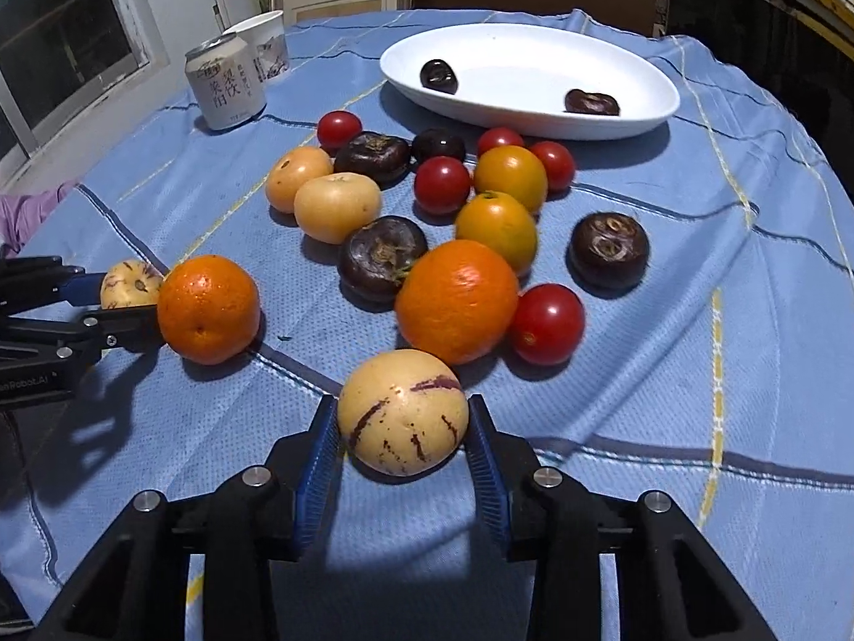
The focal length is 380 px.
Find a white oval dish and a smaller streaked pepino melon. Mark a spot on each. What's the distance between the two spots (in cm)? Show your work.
White oval dish: at (531, 56), depth ≈ 31.8 cm
Smaller streaked pepino melon: at (403, 411), depth ≈ 10.3 cm
Difference across the image ≈ 32.3 cm
Depth difference = 31.8 - 10.3 = 21.5 cm
Distance = √(difference across the image² + depth difference²) = √(32.3² + 21.5²) = 38.8 cm
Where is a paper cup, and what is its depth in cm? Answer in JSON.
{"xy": [269, 44], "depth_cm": 32.5}
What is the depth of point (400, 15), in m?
0.51
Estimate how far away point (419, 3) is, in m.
1.03
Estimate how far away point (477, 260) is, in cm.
12.3
